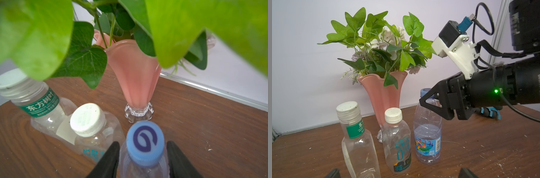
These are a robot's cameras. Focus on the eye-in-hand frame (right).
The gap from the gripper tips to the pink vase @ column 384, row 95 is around 25.7 cm.
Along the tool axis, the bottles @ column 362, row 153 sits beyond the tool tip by 11.1 cm.
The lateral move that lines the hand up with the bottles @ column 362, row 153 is 7.2 cm left.
